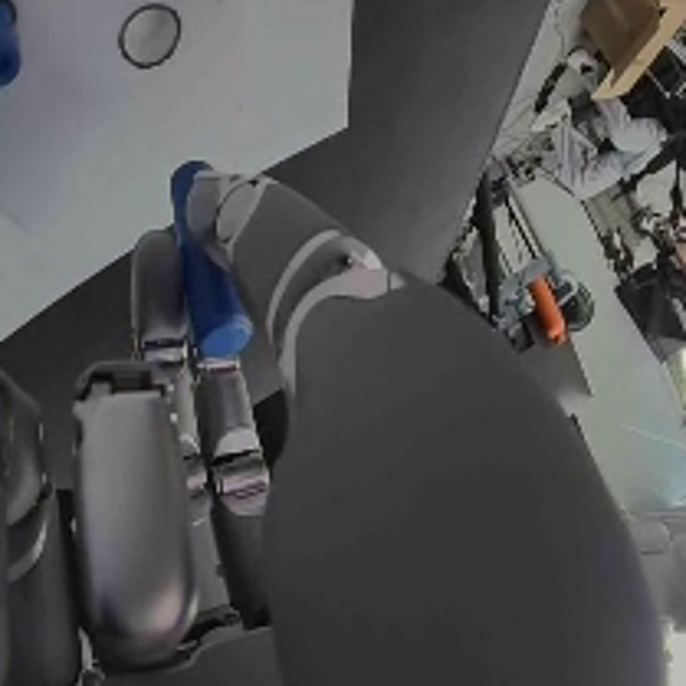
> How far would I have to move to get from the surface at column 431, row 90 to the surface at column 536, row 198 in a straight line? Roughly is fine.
Looks like 317 centimeters.
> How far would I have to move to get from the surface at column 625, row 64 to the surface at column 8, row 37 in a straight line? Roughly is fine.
Looks like 239 centimeters.
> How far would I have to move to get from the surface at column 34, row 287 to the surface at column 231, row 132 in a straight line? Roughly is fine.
Looks like 12 centimeters.
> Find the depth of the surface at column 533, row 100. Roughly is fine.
Around 221 centimeters.
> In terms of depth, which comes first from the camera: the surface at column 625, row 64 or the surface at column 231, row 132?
The surface at column 231, row 132 is nearer the lens.
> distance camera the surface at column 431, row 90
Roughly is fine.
Close to 26 centimeters.
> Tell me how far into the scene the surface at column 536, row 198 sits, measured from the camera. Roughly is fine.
Depth: 302 centimeters.
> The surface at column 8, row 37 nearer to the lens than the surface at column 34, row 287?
Yes
